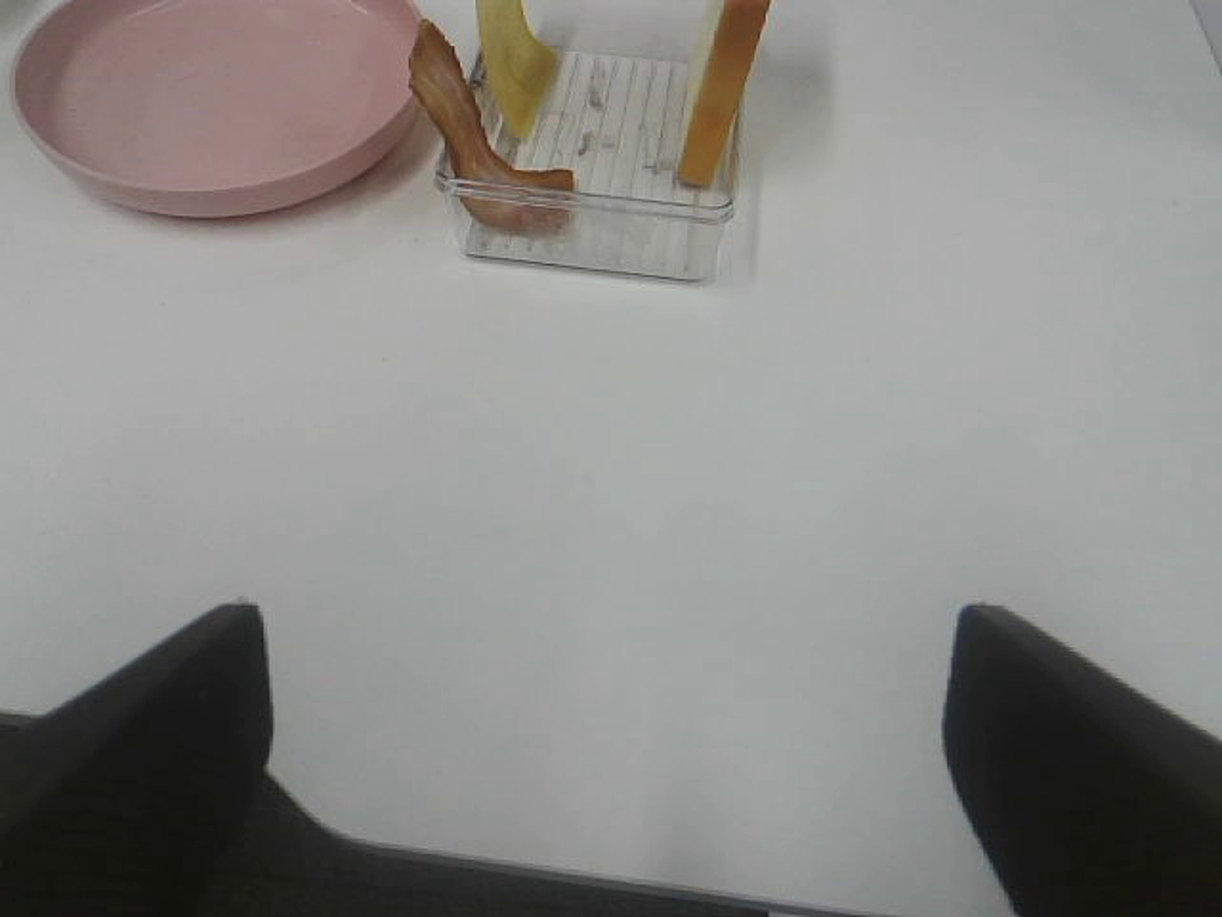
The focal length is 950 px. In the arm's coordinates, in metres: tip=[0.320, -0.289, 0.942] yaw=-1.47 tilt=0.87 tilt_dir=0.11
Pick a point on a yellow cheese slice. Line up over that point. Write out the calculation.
Yellow cheese slice: at (512, 58)
Going straight down, the gripper lands at: (605, 845)
Offset right in the picture ≈ -0.045 m
Offset up in the picture ≈ 0.367 m
Picture right, in the arm's axes = (cos(yaw), sin(yaw)) = (cos(-1.47), sin(-1.47)) = (0.101, -0.995)
Picture up, in the arm's axes = (-sin(yaw), cos(yaw)) = (0.995, 0.101)
Move = offset right · picture right + offset up · picture up = -0.045 · (0.101, -0.995) + 0.367 · (0.995, 0.101) = (0.361, 0.082) m
New position = tip + move = (0.320, -0.289) + (0.361, 0.082) = (0.681, -0.207) m
Length of the move = √(0.361² + 0.082²) = 0.370 m
Lined up before the move (within 0.02 m)? 0.370 ≥ 0.02, so no
